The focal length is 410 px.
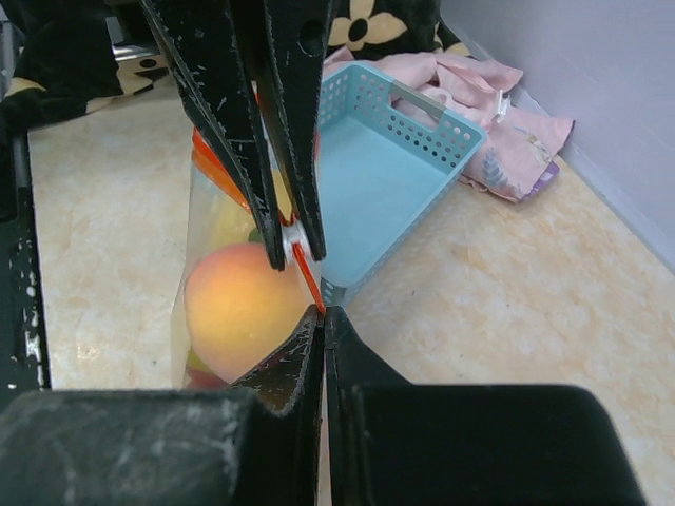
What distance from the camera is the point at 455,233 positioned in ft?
1.700

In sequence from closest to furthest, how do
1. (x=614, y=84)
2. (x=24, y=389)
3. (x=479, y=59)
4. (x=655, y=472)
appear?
(x=24, y=389) < (x=655, y=472) < (x=614, y=84) < (x=479, y=59)

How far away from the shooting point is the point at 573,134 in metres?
0.644

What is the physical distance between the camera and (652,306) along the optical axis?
1.624ft

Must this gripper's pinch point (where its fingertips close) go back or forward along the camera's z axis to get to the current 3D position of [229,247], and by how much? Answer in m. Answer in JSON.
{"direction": "forward", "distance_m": 0.054}

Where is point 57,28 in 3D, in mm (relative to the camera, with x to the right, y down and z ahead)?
(-332, -270, 485)

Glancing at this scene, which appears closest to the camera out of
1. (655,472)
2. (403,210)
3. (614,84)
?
(655,472)

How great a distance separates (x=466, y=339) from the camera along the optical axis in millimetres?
440

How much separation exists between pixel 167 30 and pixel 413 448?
103 millimetres

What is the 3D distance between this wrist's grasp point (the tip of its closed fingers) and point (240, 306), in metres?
0.062

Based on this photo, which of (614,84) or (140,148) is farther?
(614,84)

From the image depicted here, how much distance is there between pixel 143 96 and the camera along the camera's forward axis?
1.925 feet

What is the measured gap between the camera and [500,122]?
0.577 m

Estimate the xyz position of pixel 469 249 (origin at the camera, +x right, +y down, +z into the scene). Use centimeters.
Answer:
(16.3, -0.9, 50.7)

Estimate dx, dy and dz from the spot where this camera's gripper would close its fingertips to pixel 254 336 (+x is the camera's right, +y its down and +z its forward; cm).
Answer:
(-3.5, 1.8, 4.6)

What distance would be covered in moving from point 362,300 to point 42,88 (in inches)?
19.71

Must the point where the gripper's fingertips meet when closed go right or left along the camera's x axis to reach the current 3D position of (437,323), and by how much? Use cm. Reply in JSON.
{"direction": "right", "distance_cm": 11.1}

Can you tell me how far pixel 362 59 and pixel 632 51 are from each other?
0.368 meters

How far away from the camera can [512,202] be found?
56.1 centimetres

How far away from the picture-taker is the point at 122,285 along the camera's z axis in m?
0.425

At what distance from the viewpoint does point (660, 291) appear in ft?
1.671

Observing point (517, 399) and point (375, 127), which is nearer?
point (517, 399)

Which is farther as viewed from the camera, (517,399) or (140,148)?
(140,148)

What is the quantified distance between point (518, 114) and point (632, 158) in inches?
6.66

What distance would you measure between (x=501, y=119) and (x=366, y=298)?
0.998 feet

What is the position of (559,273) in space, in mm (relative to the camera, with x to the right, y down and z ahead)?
(273, 21, 504)

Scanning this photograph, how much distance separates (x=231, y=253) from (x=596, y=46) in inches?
24.91
